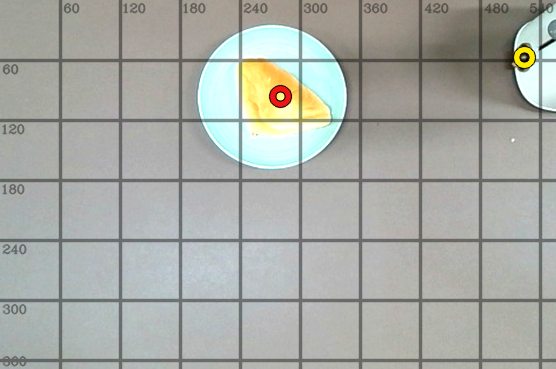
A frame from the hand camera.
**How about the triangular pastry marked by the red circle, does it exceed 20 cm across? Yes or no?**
No.

